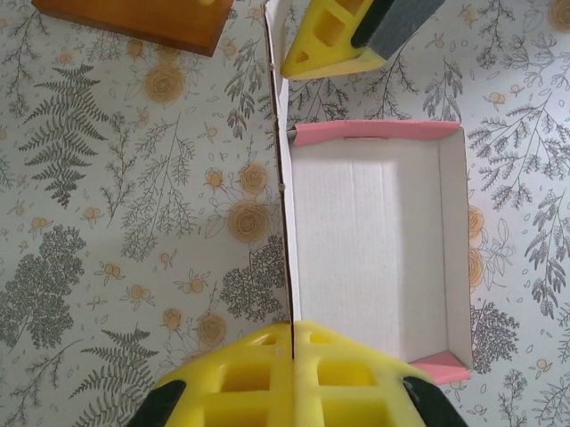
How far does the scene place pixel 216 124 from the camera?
1.143ft

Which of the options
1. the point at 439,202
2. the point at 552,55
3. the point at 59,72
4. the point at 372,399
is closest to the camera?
the point at 372,399

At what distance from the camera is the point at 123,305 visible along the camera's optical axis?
334 mm

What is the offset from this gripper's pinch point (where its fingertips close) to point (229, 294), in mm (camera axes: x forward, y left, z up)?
(230, 57, -40)

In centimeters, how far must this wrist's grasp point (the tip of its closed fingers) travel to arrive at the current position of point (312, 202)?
18.0

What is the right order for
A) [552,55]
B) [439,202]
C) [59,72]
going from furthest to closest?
[59,72] > [552,55] > [439,202]

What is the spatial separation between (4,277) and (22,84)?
0.693 feet

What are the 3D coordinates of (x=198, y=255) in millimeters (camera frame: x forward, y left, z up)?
(332, 86, -40)

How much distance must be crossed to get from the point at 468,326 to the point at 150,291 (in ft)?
0.927

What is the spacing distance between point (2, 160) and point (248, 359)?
43.4cm

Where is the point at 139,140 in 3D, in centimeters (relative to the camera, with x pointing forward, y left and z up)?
(35.6, 15.3, 7.5)

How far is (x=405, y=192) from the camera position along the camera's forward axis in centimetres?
28.1

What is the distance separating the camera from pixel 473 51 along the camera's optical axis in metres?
0.329

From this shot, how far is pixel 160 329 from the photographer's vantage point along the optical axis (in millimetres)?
326

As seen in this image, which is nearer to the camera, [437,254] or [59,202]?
[437,254]

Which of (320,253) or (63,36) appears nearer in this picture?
(320,253)

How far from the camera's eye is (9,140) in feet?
1.226

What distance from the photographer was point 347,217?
27.3cm

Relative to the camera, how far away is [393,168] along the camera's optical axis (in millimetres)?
279

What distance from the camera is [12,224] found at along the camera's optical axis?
0.359 m

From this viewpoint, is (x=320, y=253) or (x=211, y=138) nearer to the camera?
(x=320, y=253)

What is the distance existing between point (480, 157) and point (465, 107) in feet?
0.163

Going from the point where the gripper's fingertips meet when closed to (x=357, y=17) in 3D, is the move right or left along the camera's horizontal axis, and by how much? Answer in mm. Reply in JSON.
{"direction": "right", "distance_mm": 21}

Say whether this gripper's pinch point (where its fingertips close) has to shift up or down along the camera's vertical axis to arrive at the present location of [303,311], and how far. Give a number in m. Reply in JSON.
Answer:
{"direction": "down", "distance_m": 0.041}

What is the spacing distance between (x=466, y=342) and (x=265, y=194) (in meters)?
0.213

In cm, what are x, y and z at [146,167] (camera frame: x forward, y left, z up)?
(35.1, 14.4, 4.7)

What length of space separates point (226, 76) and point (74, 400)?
1.148ft
